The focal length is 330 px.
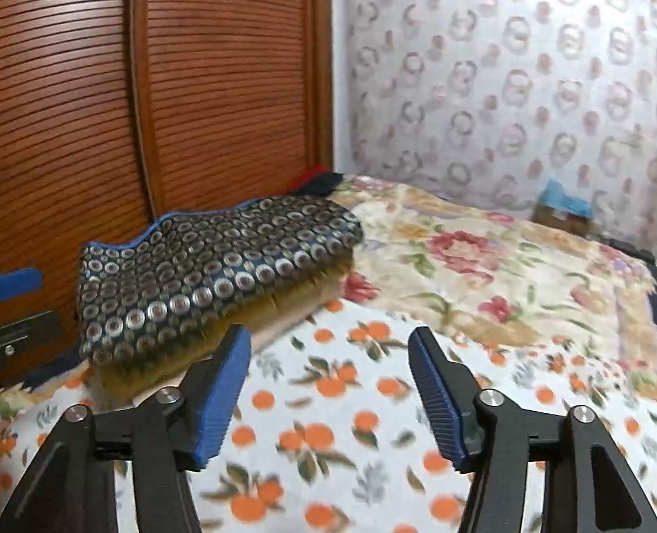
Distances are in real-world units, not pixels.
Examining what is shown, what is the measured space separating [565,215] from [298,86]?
145.1 centimetres

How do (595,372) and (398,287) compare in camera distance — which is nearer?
(595,372)

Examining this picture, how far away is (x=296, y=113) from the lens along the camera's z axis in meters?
1.143

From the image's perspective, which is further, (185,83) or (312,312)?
(185,83)

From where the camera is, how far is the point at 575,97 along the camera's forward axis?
4.090ft

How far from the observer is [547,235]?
3.490ft

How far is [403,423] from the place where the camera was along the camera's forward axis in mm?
256

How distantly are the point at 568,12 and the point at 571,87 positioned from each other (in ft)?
1.462

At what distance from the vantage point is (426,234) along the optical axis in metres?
1.113

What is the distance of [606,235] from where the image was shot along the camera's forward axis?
1429 millimetres

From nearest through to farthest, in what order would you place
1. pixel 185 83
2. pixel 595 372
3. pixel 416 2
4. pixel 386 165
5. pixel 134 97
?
1. pixel 595 372
2. pixel 134 97
3. pixel 185 83
4. pixel 416 2
5. pixel 386 165

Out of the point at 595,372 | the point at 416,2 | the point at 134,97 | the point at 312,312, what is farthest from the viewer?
the point at 416,2

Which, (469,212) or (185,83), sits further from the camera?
(469,212)

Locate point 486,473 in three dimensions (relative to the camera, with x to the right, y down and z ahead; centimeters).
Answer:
(3.1, 4.2, 5.1)

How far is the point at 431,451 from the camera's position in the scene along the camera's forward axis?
231 mm

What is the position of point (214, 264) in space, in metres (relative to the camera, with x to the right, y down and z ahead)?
(-0.102, -0.001, 0.284)

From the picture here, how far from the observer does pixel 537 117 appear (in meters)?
1.439

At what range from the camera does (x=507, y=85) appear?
4.739 ft

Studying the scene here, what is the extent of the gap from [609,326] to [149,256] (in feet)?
3.377

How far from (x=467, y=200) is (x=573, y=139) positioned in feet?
2.574

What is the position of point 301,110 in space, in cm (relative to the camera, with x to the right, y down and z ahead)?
(-10.2, -58.9, 115.3)

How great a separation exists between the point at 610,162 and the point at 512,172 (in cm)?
63.4

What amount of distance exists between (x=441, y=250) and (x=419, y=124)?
1193 mm
